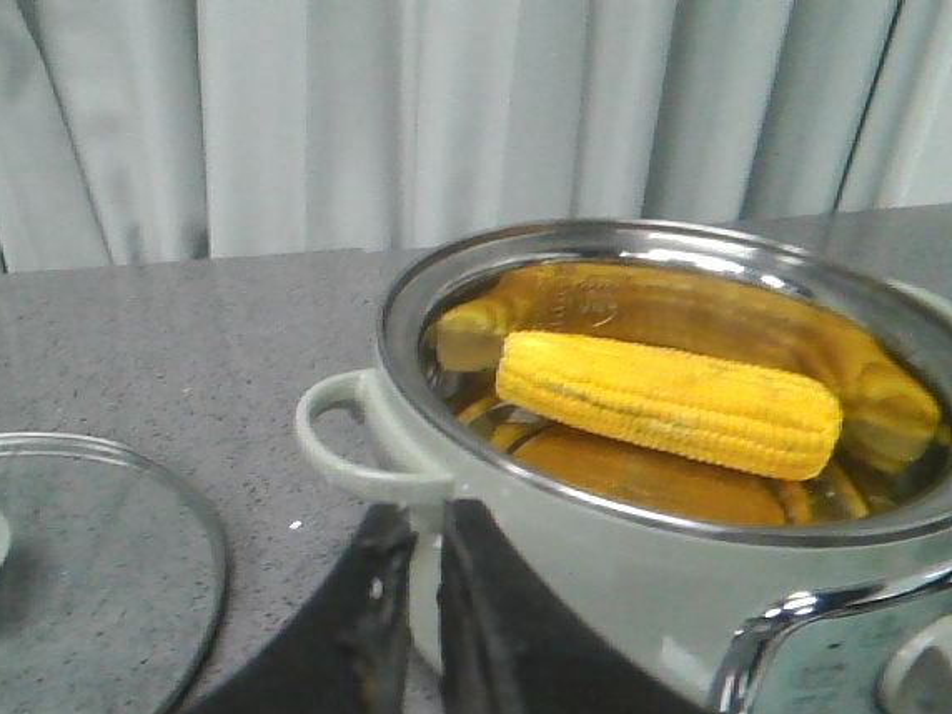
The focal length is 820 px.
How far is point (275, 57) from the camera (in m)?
0.607
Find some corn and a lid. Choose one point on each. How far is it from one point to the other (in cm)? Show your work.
Corn: pixel (731, 415), depth ≈ 36.1 cm
Lid: pixel (47, 631), depth ≈ 36.0 cm
Gap in the image plane ≈ 31.3 cm
Depth gap = 36.1 − 36.0 = 0.1 cm
Distance = √(gap in the image plane² + depth gap²) = √(31.3² + 0.1²) = 31.3 cm
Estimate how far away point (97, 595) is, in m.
0.378
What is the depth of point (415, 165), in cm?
70.1
